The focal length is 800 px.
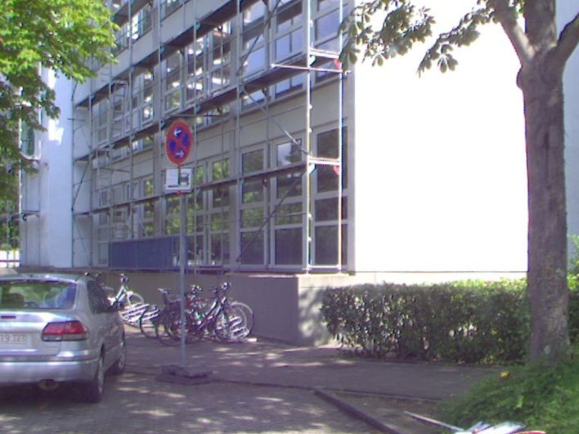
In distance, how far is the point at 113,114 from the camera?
30.1 m

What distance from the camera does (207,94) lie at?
22393mm

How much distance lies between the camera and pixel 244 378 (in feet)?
36.1

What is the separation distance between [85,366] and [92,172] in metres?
24.1

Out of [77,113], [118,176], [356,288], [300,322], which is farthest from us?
[77,113]

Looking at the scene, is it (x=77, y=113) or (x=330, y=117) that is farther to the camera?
(x=77, y=113)

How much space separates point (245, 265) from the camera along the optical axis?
20.0 metres

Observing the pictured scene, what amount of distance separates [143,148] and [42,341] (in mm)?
19137

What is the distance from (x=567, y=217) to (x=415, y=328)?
17.7ft

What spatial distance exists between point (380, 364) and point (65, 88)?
74.3ft

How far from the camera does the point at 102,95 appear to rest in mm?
29271

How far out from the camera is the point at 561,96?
703cm

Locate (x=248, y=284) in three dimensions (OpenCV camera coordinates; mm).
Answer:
(-881, 1370, 17007)

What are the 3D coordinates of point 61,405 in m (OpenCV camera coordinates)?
(-2.55, 2.03, 8.96)

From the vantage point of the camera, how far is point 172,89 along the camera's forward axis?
2532cm

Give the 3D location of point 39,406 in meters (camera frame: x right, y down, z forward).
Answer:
(-2.76, 2.02, 8.88)

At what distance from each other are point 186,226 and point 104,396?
1163 cm

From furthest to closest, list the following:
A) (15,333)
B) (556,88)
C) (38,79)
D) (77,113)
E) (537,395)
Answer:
(77,113) → (38,79) → (15,333) → (556,88) → (537,395)

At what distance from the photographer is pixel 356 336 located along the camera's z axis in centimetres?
1277

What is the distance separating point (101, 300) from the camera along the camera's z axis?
1031cm

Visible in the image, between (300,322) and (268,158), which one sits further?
(268,158)

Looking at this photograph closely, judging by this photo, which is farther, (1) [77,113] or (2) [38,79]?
(1) [77,113]

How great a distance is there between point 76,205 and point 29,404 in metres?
23.2
